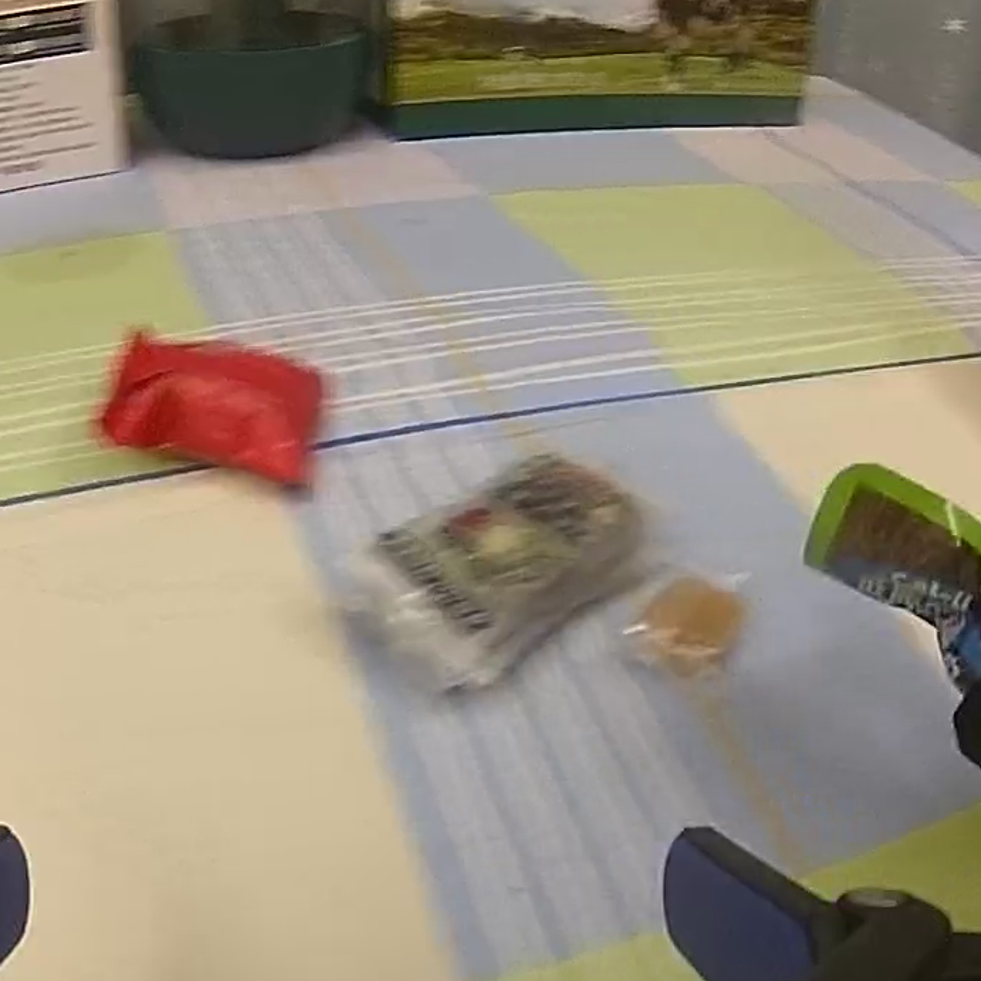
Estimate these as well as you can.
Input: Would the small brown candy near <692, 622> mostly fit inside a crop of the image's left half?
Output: No
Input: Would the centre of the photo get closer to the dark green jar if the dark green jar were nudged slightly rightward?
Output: Yes
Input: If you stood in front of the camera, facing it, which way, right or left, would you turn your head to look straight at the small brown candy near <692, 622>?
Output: Left
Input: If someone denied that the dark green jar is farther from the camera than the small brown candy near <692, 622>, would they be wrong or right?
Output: Wrong
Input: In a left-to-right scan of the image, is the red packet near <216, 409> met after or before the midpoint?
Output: Before
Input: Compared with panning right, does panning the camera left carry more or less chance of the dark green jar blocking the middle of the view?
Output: More
